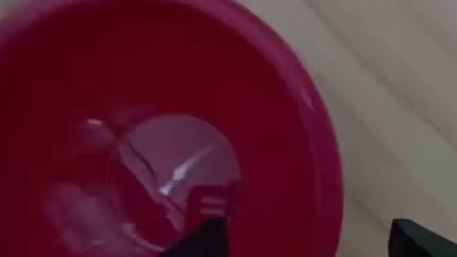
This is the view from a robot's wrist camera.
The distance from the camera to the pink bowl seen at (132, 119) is 15cm.
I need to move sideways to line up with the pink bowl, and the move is 6cm to the left.
